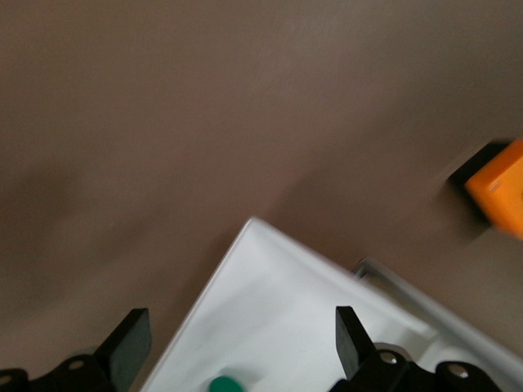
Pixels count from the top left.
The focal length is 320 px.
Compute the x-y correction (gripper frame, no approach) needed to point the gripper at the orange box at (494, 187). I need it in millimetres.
250 mm to the right / 51 mm up
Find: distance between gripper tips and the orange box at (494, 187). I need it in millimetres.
303 mm
